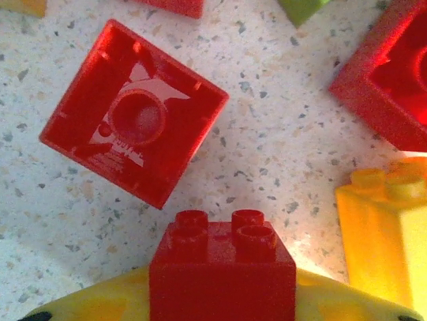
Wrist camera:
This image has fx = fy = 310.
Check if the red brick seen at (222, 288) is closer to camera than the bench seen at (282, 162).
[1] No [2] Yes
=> 2
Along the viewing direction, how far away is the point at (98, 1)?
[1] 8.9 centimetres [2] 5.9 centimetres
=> 1
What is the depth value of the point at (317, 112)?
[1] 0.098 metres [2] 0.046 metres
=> 1
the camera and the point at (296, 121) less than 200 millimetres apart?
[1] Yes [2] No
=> 1
